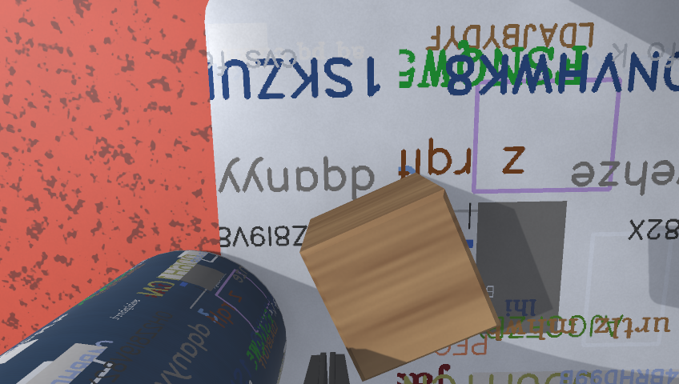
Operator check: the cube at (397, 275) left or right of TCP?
Right
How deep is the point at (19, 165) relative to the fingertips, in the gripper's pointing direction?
4.9 centimeters
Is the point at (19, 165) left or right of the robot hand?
Left
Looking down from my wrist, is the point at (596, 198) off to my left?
No
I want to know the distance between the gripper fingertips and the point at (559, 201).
10.8 centimeters
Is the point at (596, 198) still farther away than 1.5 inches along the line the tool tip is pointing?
Yes
